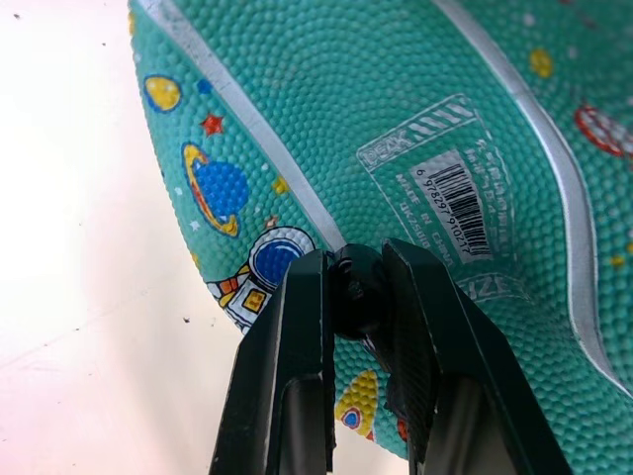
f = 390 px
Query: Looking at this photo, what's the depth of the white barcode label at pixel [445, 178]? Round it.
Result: 9 cm
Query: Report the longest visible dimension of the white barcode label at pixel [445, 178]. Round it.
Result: 3 cm
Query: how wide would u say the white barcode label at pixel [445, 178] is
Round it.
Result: 1 cm
